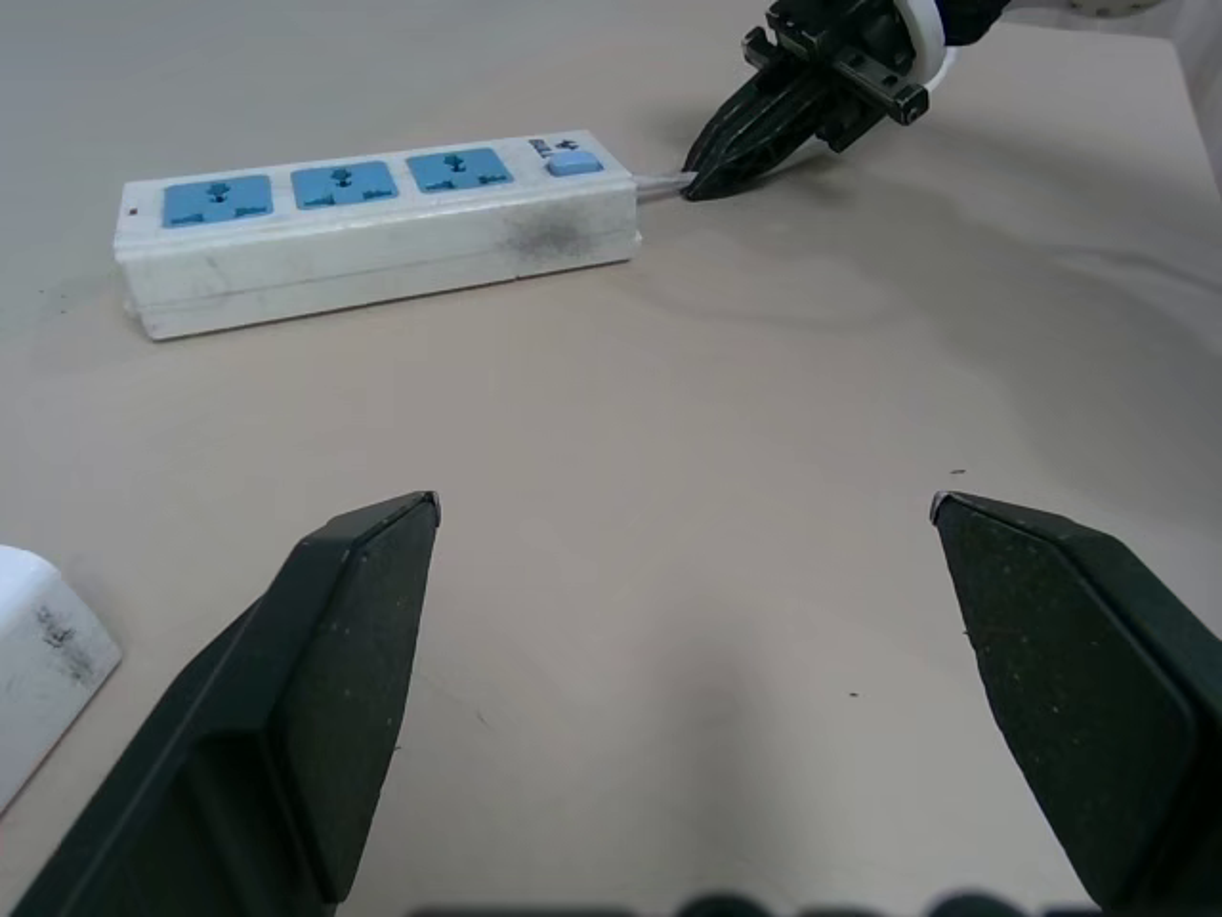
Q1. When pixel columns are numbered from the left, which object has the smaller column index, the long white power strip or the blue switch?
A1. the long white power strip

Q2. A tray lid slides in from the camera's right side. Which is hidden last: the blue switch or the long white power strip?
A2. the long white power strip

